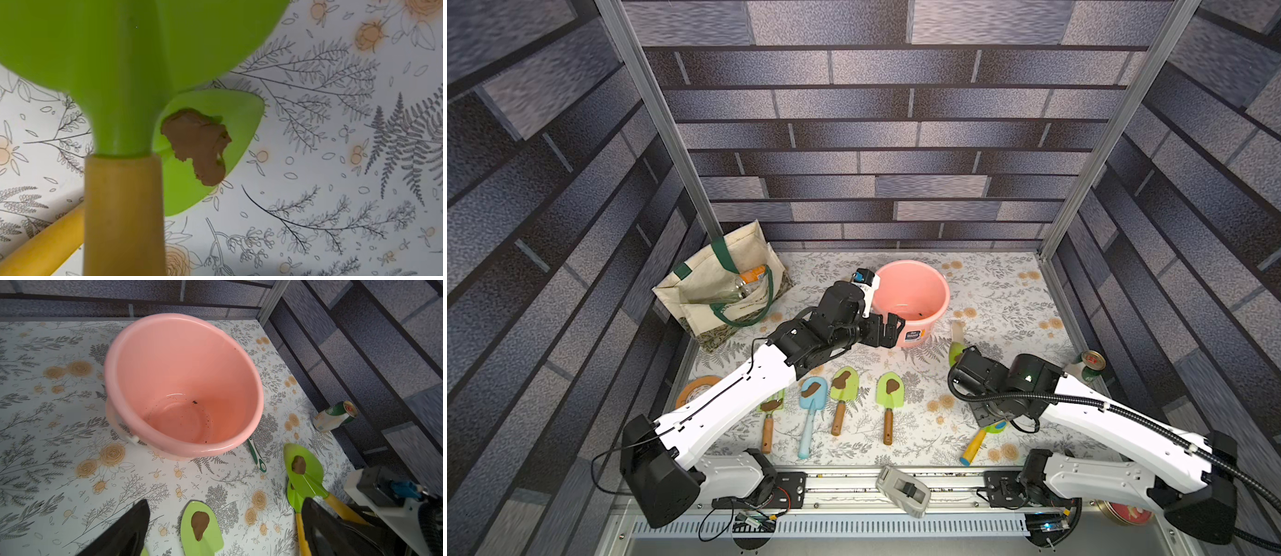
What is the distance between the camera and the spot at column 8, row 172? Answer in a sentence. The estimated depth of the spot at column 8, row 172 from the camera is 19.2cm.
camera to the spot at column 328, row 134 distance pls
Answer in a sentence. The spot at column 328, row 134 appears at a camera distance of 29.1cm.
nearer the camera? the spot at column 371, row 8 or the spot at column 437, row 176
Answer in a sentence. Of the two, the spot at column 371, row 8 and the spot at column 437, row 176, the one nearest the camera is the spot at column 371, row 8.
